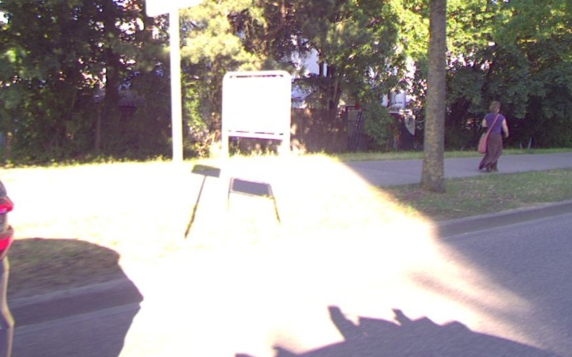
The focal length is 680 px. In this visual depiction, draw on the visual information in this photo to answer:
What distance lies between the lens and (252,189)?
10.8 m

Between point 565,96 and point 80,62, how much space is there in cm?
1865

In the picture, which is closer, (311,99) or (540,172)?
(540,172)

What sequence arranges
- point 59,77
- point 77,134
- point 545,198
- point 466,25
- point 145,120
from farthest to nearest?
point 466,25
point 145,120
point 77,134
point 59,77
point 545,198

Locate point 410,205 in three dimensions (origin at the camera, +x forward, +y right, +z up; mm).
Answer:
(9166, 1622, -323)

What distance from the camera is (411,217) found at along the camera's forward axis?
8.53 metres

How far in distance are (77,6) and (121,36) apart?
1.89 metres

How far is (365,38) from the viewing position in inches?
876

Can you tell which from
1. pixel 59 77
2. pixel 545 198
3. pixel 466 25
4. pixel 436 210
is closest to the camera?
pixel 436 210

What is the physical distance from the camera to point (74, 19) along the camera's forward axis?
17.4 meters

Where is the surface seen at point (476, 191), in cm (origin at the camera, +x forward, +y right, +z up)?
(1135, 304, -18)

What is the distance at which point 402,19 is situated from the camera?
24.2 metres

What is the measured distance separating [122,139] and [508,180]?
1172 cm

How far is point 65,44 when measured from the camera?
1736 cm

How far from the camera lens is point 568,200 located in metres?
11.0

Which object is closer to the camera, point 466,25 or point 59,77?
point 59,77

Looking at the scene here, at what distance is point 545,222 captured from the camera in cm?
963

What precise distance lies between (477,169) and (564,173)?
1922 mm

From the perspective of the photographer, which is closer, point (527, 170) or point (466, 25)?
point (527, 170)

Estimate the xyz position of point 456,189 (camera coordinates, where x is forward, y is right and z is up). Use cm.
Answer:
(1095, 263, -14)

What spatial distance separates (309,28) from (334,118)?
283 inches

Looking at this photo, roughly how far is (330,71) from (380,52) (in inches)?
195

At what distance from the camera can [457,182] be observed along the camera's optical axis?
42.3 ft
